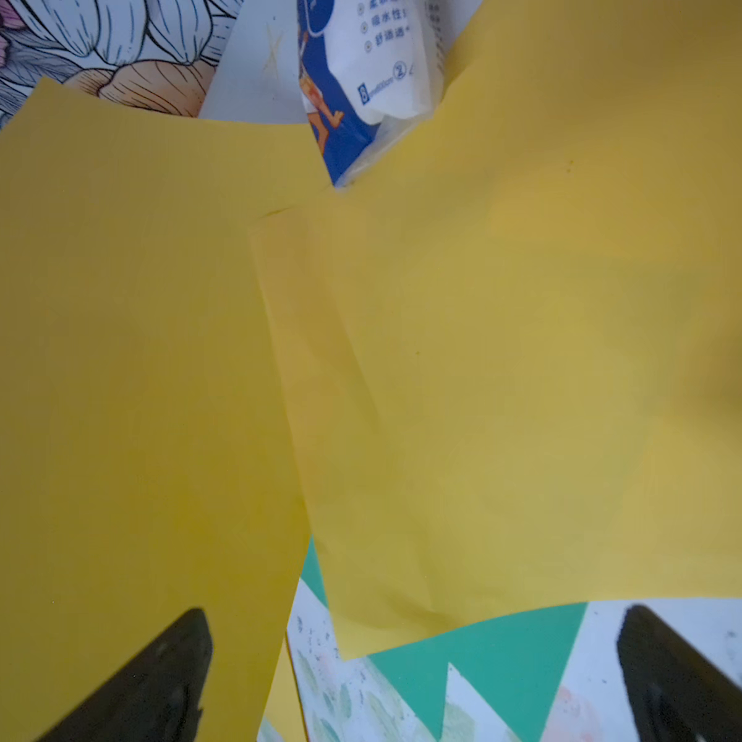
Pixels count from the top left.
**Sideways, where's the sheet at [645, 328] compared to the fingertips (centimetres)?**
For the sheet at [645, 328]: 7.5 centimetres right.

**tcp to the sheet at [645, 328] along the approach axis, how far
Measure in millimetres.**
Approx. 69 millimetres.

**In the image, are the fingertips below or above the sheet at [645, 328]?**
In the image, the fingertips are below the sheet at [645, 328].

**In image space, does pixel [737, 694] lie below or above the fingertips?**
In the picture, pixel [737, 694] is below the fingertips.

